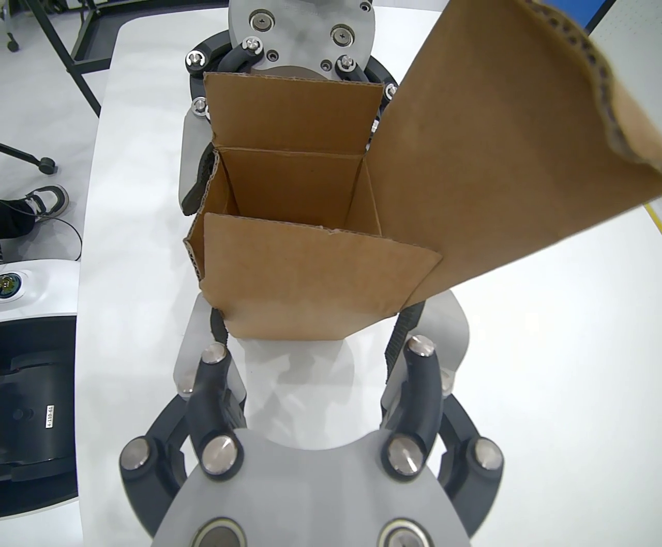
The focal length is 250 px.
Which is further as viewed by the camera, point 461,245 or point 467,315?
point 467,315

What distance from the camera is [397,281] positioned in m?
0.084

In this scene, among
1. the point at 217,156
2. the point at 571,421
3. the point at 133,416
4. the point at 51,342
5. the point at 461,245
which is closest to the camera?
the point at 461,245

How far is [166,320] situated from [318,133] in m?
0.157

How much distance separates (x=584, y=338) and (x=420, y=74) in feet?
0.876

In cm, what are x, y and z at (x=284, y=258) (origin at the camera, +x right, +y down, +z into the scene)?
(-1.0, -0.5, 7.4)

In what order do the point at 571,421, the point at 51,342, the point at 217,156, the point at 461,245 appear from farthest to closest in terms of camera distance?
the point at 51,342
the point at 571,421
the point at 217,156
the point at 461,245

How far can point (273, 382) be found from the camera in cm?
17.0

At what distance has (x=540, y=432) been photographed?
17.4 cm

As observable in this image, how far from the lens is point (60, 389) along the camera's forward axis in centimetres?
45.6

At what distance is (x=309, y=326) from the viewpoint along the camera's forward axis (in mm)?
140

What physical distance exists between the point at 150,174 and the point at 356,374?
238 mm

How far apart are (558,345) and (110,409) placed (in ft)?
1.097

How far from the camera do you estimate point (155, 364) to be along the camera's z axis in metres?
0.166

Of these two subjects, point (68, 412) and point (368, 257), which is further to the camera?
point (68, 412)

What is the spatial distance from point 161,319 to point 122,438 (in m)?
0.073

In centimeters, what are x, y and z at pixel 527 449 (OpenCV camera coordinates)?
(15.0, 12.2, 17.0)

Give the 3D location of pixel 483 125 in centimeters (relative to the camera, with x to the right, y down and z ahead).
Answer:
(3.7, -3.5, 5.4)

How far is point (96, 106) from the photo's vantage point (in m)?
0.660

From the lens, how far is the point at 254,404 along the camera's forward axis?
0.164 metres

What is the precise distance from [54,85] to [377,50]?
1.590 metres

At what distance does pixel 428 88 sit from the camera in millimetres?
68
